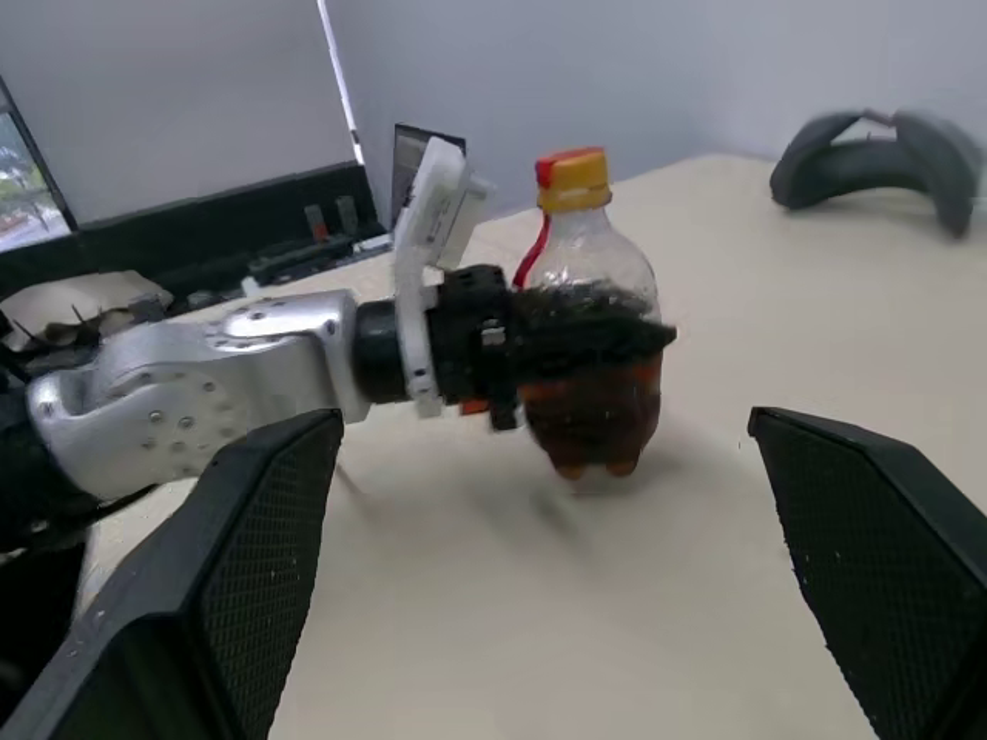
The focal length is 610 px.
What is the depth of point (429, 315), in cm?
24.4
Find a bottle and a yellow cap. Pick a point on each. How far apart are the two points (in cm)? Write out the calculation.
Bottle: at (594, 417), depth ≈ 26.6 cm
Yellow cap: at (574, 181), depth ≈ 25.0 cm
Difference across the image ≈ 9.9 cm
Depth difference = 26.6 − 25.0 = 1.6 cm
Distance = √(difference across the image² + depth difference²) = √(9.9² + 1.6²) = 10.0 cm
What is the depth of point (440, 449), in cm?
35.3
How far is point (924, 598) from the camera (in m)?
0.063
